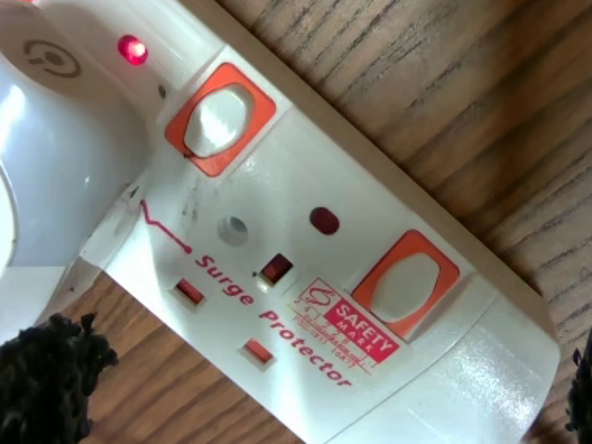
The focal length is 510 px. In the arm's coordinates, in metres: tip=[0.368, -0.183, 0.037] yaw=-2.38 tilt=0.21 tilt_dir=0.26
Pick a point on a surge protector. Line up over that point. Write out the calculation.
Surge protector: at (360, 234)
Going straight down, the gripper lands at: (356, 289)
Offset right in the image ≈ 0.000 m
Offset up in the image ≈ 0.012 m
Image right, in the arm's axes = (cos(yaw), sin(yaw)) = (cos(-2.38), sin(-2.38)) = (-0.724, -0.690)
Image up, in the arm's axes = (-sin(yaw), cos(yaw)) = (0.690, -0.724)
Move = offset right × image right + offset up × image up = 0.000 × (-0.724, -0.690) + 0.012 × (0.690, -0.724) = (0.008, -0.009) m
New position = tip + move = (0.368, -0.183) + (0.008, -0.009) = (0.376, -0.192) m
Length of the move = √(0.008² + (-0.009)²) = 0.012 m
Lined up before the move (within 0.02 m)? 0.012 < 0.02, so yes
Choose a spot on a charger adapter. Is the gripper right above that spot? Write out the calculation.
Charger adapter: at (2, 164)
Going straight down, the gripper lands at: (356, 289)
Offset right in the image ≈ -0.051 m
Offset up in the image ≈ 0.038 m
Image right, in the arm's axes = (cos(yaw), sin(yaw)) = (cos(-2.38), sin(-2.38)) = (-0.724, -0.690)
Image up, in the arm's axes = (-sin(yaw), cos(yaw)) = (0.690, -0.724)
Move = offset right × image right + offset up × image up = -0.051 × (-0.724, -0.690) + 0.038 × (0.690, -0.724) = (0.063, 0.008) m
New position = tip + move = (0.368, -0.183) + (0.063, 0.008) = (0.431, -0.175) m
Length of the move = √(0.063² + 0.008²) = 0.064 m
Lined up (within 0.02 m)? 0.064 ≥ 0.02, so no
